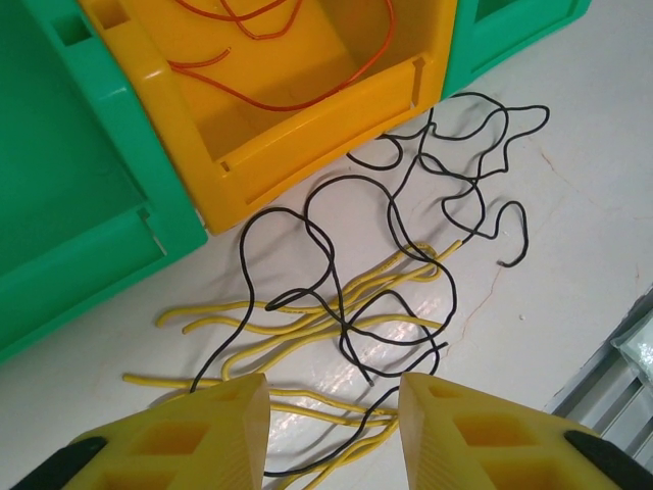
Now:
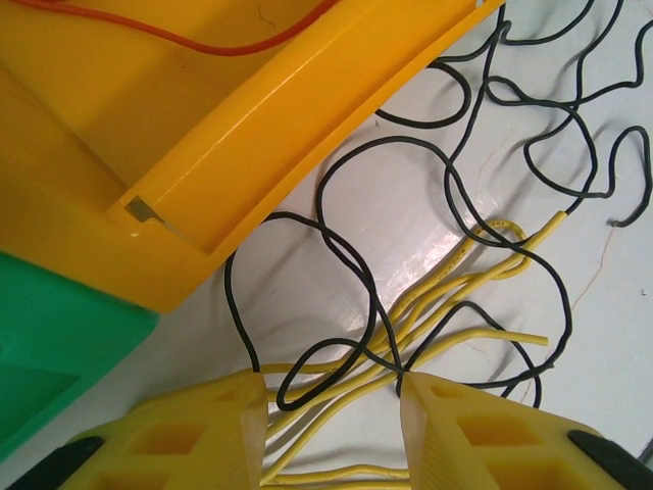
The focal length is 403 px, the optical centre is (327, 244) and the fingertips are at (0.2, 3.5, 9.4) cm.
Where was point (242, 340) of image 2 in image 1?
[245, 280]
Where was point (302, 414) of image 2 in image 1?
[272, 347]
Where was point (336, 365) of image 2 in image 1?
[302, 311]
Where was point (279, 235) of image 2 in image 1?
[278, 224]
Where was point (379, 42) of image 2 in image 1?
[354, 113]
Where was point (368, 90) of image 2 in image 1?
[347, 138]
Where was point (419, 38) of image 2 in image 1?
[378, 118]
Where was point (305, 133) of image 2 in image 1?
[308, 152]
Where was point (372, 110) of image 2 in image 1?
[347, 150]
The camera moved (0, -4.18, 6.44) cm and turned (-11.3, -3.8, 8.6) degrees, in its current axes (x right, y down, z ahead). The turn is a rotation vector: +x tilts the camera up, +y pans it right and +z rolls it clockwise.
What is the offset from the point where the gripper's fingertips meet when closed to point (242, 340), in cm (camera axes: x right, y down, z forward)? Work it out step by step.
Same point in image 1: (245, 280)
Lens distortion: small
Without the rotation = (245, 280) rotated by (11.3, 3.8, -8.6) degrees = (273, 210)
Shift in y = 210 - 340 = -130 px
Pixels from centre = 210 - 244 = -34 px
Depth = (focal length * move down - pixels from centre * move ahead) / shift = (403 * (-4.18) - (-34) * 6.44) / (-130) = (-1684.54 - (-218.96)) / (-130) = -1465.58 / (-130) = 11.3 cm
Right of the camera = (x - centre x) * depth / focal length = (242 - 327) * 11.3 / 403 = -2.4 cm
Down from the camera = (y - centre y) * depth / focal length = (340 - 244) * 11.3 / 403 = 2.7 cm
Offset = (right, down, depth) - fingertips = (-2.4, 2.7, 11.3) - (0.2, 3.5, 9.4) = (-2.6, -0.8, 1.9) cm
Between the fingers? no
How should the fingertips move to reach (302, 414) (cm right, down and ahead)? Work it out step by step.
Same point in image 1: (272, 347)
Lens distortion: small
Without the rotation = (272, 347) rotated by (11.3, 3.8, -8.6) degrees = (310, 270)
Shift in y = 270 - 414 = -144 px
Pixels from centre = 270 - 244 = 26 px
Depth = (focal length * move down - pixels from centre * move ahead) / shift = (403 * (-4.18) - 26 * 6.44) / (-144) = (-1684.54 - 167.44) / (-144) = -1851.98 / (-144) = 12.9 cm
Right of the camera = (x - centre x) * depth / focal length = (302 - 327) * 12.9 / 403 = -0.8 cm
Down from the camera = (y - centre y) * depth / focal length = (414 - 244) * 12.9 / 403 = 5.4 cm
Offset = (right, down, depth) - fingertips = (-0.8, 5.4, 12.9) - (0.2, 3.5, 9.4) = (-1.0, 1.9, 3.5) cm
Between the fingers? no
